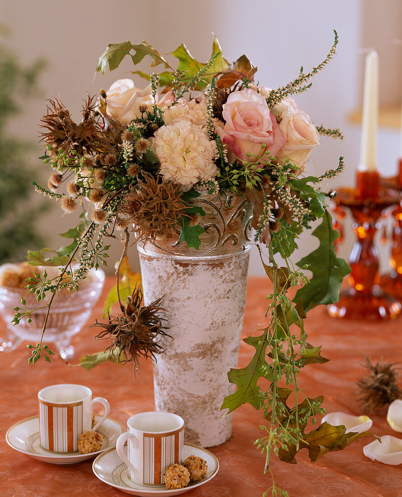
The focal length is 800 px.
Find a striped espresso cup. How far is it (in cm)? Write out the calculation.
Position in the image: (151, 446)
Endpoints: (135, 482), (166, 412)
Span in pixels = √((166 − 135)² + (482 − 412)²) = 77 px
Physical span ≈ 6.8 cm
Distance = focal length × physical span ÷ span in pixels = 800 × 6.8 ÷ 77 = 70.6 cm
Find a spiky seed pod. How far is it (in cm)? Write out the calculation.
Position in the image: (136, 330)
Endpoints: (119, 358), (161, 298)
Span in pixels = √((161 − 119)² + (358 − 298)²) = 73 px
Physical span ≈ 7.0 cm
Distance = focal length × physical span ÷ span in pixels = 800 × 7.0 ÷ 73 = 76.7 cm
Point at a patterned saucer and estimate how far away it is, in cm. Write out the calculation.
Position in the image: (32, 443)
Endpoints: (7, 442), (117, 440)
Span in pixels = √((117 − 7)² + (442 − 440)²) = 110 px
Physical span ≈ 10.8 cm
Distance = focal length × physical span ÷ span in pixels = 800 × 10.8 ÷ 110 = 78.5 cm
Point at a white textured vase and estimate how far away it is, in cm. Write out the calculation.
Position in the image: (200, 315)
Endpoints: (190, 442), (210, 195)
Span in pixels = √((210 − 190)² + (442 − 195)²) = 248 px
Physical span ≈ 24.2 cm
Distance = focal length × physical span ÷ span in pixels = 800 × 24.2 ÷ 248 = 78.1 cm
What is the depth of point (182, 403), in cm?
79.8
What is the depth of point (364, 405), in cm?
89.0
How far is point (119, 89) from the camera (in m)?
0.765
